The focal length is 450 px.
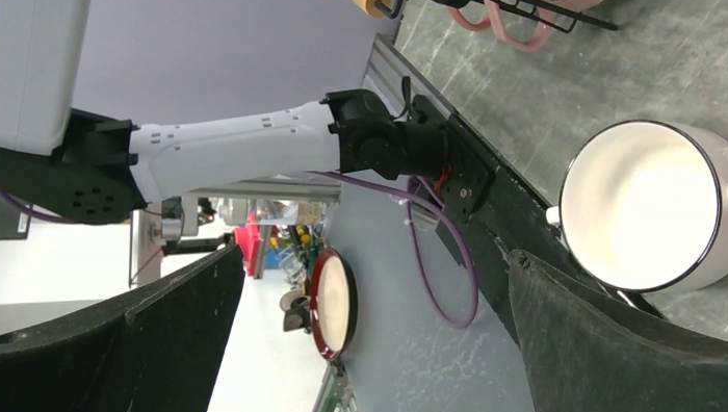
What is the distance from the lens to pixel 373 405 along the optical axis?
70.2 centimetres

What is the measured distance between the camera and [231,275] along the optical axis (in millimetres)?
141

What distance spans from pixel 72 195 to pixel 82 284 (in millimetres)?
3055

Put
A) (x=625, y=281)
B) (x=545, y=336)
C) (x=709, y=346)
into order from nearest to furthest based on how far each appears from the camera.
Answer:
1. (x=709, y=346)
2. (x=545, y=336)
3. (x=625, y=281)

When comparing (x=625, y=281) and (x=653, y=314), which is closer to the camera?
(x=625, y=281)

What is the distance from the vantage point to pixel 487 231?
1.525ft

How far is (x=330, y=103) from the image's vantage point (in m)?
0.479

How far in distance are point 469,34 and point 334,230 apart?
490 millimetres

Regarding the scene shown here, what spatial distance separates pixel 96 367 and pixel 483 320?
1.425 ft

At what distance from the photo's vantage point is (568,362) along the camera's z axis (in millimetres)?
96

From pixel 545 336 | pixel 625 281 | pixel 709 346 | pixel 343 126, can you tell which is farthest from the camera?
pixel 343 126

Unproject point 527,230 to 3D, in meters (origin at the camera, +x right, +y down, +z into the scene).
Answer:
(0.154, 0.023, 0.415)

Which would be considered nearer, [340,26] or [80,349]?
[80,349]

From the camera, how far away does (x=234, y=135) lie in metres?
0.437

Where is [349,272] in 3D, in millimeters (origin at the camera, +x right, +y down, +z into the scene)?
(-23, 114, 789)

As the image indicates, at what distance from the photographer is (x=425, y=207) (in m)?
0.573

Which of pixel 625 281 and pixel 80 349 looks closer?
pixel 80 349

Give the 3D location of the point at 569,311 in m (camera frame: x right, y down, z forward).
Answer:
(0.044, 0.023, 0.094)

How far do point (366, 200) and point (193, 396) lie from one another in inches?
25.33

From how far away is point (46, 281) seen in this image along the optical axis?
2938mm

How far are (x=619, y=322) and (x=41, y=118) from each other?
0.422 metres

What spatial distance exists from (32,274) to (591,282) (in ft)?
11.414

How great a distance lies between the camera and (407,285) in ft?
2.034
